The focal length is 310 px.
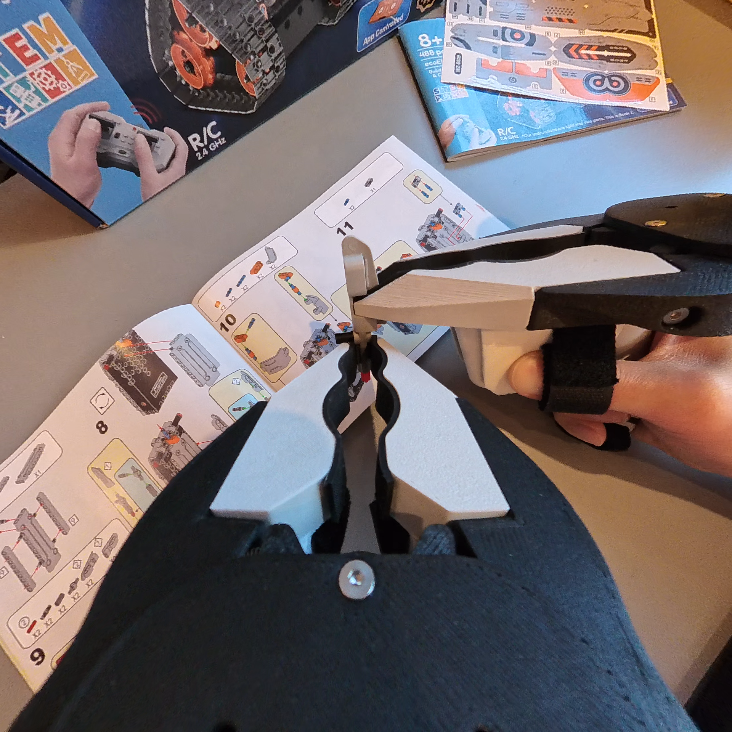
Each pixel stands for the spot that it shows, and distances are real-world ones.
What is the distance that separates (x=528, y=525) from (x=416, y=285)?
0.083 meters

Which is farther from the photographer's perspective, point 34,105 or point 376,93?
point 376,93

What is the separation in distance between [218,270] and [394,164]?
0.465 feet

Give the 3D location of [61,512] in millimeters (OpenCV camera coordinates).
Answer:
(-164, 79, 165)

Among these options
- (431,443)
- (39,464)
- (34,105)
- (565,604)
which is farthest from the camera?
(39,464)

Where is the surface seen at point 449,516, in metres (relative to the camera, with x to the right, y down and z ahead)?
(0.017, 0.031, 0.063)

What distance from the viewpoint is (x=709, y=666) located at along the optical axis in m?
0.156

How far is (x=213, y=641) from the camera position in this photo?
1.73 inches

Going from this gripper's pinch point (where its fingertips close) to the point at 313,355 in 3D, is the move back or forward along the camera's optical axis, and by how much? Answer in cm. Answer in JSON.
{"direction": "forward", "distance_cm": 2.7}

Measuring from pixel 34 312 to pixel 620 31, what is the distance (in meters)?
0.470

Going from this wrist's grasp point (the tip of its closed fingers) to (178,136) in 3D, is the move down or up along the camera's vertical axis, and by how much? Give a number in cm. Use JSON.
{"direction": "up", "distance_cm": 12.7}

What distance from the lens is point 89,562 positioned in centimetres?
16.1

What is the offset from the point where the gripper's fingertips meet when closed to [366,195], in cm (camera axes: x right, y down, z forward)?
(0.1, -10.2, 5.8)

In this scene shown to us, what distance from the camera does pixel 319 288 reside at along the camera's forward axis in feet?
0.629

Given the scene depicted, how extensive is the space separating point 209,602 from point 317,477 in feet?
0.095

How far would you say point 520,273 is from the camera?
105 mm

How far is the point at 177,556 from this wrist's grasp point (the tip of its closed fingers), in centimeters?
11.3

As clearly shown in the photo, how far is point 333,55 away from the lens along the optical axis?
0.218 meters

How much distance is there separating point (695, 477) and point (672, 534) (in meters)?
0.035

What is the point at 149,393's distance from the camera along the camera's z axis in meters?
0.166

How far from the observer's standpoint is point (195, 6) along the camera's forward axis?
0.150m

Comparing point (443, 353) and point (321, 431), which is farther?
point (443, 353)

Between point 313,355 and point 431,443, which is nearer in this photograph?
point 431,443

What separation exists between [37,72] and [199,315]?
117mm

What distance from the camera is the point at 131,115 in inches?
6.52

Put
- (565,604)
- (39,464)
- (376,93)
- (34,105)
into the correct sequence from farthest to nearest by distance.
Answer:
(376,93), (39,464), (34,105), (565,604)

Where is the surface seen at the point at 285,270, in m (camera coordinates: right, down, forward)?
(-0.051, -0.060, 0.193)
